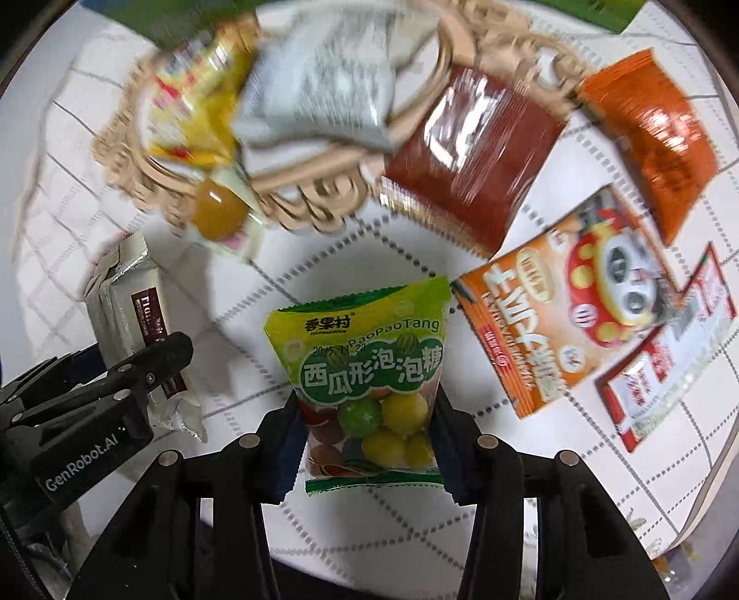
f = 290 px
### Of the spot at (x=451, y=118) and the spot at (x=369, y=195), which sits deeper in the scene?
spot at (x=369, y=195)

### Of the spot at (x=391, y=356) and the spot at (x=308, y=118), which sits deeper in the scene?
spot at (x=308, y=118)

### Of the spot at (x=283, y=440) and the spot at (x=291, y=271), which sits deeper in the scene?
spot at (x=291, y=271)

### The spot at (x=389, y=138) — depth in cm? Number only.
11.5

### Give me the direct distance from the spot at (x=389, y=138) to the spot at (x=451, y=118). Give it in cm. Number only.
3.3

